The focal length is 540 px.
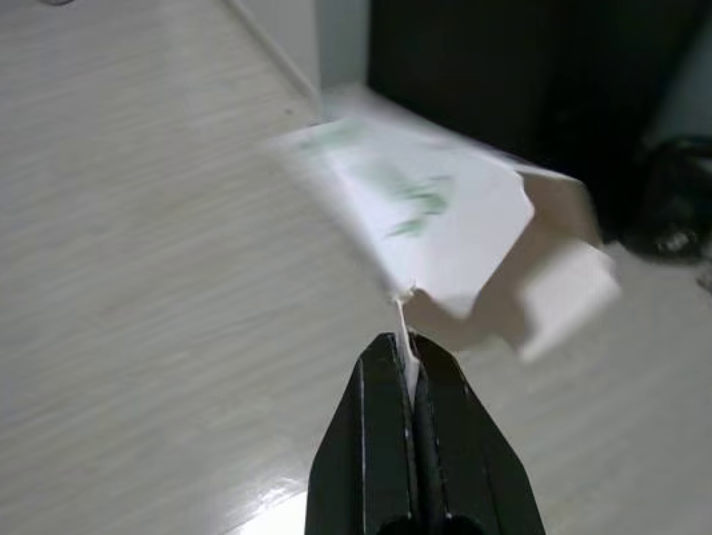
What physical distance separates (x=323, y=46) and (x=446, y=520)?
1137 millimetres

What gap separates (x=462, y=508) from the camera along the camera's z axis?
65 millimetres

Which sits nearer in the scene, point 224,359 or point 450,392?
point 450,392

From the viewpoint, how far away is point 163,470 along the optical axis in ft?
2.704

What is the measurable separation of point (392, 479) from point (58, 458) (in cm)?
93.9

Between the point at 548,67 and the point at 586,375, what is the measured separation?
0.488 m

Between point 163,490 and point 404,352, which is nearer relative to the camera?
point 404,352

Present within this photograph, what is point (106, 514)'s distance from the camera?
800mm

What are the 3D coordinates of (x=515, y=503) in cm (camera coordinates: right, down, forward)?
(2.0, 3.0, 6.7)

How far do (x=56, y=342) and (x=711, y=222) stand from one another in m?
1.157

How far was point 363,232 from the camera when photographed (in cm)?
14.3

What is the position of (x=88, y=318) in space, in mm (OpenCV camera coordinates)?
(-476, 91, 952)

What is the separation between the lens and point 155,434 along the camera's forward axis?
0.850 meters

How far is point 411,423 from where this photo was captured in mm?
79

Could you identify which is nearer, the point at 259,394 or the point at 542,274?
the point at 542,274

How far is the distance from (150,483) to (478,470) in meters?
0.873

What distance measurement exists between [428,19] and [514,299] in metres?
0.879

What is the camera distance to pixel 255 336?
3.072 ft

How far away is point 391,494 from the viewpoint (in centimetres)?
6.7

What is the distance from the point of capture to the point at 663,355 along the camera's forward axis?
0.903 meters

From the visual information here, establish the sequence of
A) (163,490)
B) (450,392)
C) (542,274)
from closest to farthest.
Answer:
(450,392), (542,274), (163,490)

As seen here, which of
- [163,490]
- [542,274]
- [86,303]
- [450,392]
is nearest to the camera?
[450,392]

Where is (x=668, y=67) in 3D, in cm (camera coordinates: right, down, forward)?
(51.7, -33.0, 89.8)
